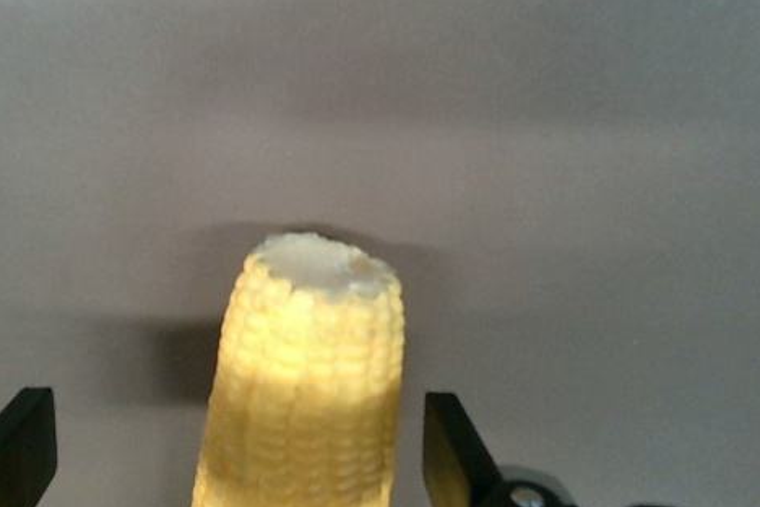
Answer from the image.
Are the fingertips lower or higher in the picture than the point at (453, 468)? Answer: higher
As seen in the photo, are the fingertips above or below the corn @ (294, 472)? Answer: above
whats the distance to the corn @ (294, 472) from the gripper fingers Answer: approx. 3 cm
